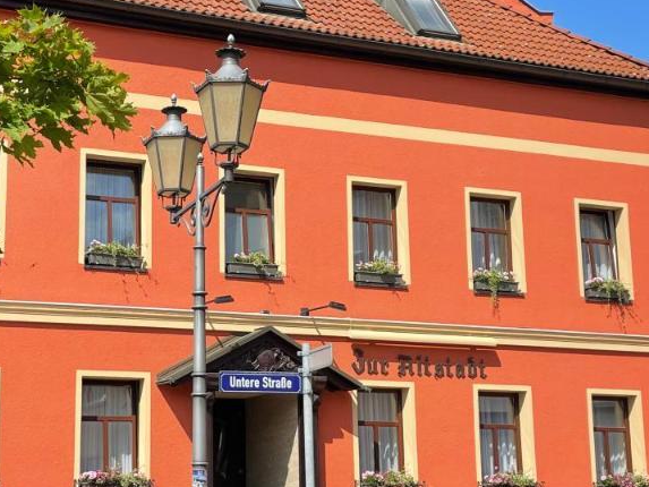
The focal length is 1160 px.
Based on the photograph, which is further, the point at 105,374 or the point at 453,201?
the point at 453,201

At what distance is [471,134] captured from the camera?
718 inches

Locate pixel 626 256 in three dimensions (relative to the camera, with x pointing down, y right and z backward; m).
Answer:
(0.21, 4.76, -18.96)

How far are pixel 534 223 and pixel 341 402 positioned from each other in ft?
14.4

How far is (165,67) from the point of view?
1618 cm

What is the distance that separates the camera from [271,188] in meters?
16.6

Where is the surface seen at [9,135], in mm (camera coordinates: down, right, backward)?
(-648, -1879, -6819)

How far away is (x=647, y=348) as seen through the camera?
18705 mm

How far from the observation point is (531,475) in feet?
56.8

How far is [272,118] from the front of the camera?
1668 centimetres

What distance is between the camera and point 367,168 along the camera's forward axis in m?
17.2

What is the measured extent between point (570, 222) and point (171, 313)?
678cm

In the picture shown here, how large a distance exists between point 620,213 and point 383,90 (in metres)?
4.47

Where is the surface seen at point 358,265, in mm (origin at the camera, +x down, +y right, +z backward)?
(319, 480, -16869)

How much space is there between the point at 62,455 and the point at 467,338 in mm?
6185

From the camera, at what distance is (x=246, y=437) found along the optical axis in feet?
55.4

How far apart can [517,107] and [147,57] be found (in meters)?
6.11

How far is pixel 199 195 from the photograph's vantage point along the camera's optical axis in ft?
29.8

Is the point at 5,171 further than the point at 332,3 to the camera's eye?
No

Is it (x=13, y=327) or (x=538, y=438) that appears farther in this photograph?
(x=538, y=438)

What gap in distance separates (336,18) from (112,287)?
19.2ft
